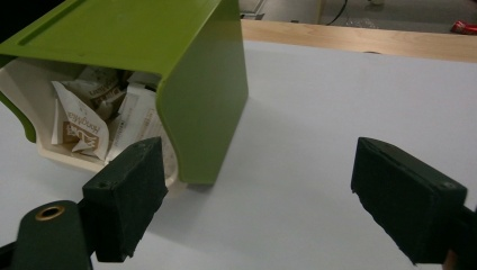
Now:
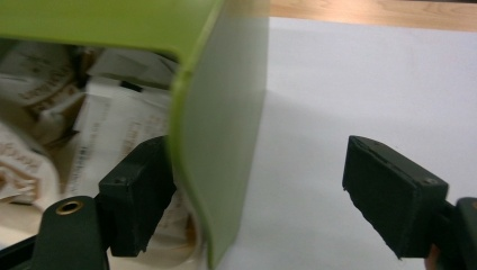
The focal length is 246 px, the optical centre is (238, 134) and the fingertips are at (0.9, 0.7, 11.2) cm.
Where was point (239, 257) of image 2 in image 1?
[212, 203]
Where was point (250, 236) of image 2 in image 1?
[225, 192]
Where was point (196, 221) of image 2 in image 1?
[174, 157]
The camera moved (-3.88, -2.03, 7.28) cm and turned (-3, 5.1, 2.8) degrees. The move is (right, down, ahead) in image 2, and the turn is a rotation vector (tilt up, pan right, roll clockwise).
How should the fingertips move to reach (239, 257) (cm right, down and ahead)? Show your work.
Match in image 1: (212, 203)
Lens distortion: small
Without the rotation = (212, 203) rotated by (3, -5.1, -2.8) degrees = (193, 192)
Disparity in y = 192 − 257 = -65 px
Pixels from centre = 192 − 134 = 58 px
Depth = (focal length × move down − pixels from centre × move ahead) / disparity = (246 × (-2.03) − 58 × 7.28) / (-65) = (-499.38 − 422.24) / (-65) = -921.62 / (-65) = 14.2 cm
Right of the camera = (x − centre x) × depth / focal length = (239 − 238) × 14.2 / 246 = 0.1 cm
Down from the camera = (y − centre y) × depth / focal length = (257 − 134) × 14.2 / 246 = 7.1 cm
Offset = (right, down, depth) − fingertips = (0.1, 7.1, 14.2) − (0.9, 0.7, 11.2) = (-0.8, 6.4, 3.0) cm
Is that point where the fingertips would close? no
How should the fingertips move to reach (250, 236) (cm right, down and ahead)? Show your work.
Match in image 1: (225, 192)
Lens distortion: small
Without the rotation = (225, 192) rotated by (3, -5.1, -2.8) degrees = (206, 180)
Disparity in y = 180 − 236 = -56 px
Pixels from centre = 180 − 134 = 46 px
Depth = (focal length × move down − pixels from centre × move ahead) / disparity = (246 × (-2.03) − 46 × 7.28) / (-56) = (-499.38 − 334.88) / (-56) = -834.26 / (-56) = 14.9 cm
Right of the camera = (x − centre x) × depth / focal length = (250 − 238) × 14.9 / 246 = 0.7 cm
Down from the camera = (y − centre y) × depth / focal length = (236 − 134) × 14.9 / 246 = 6.2 cm
Offset = (right, down, depth) − fingertips = (0.7, 6.2, 14.9) − (0.9, 0.7, 11.2) = (-0.2, 5.5, 3.7) cm
Is that point where the fingertips would close? no
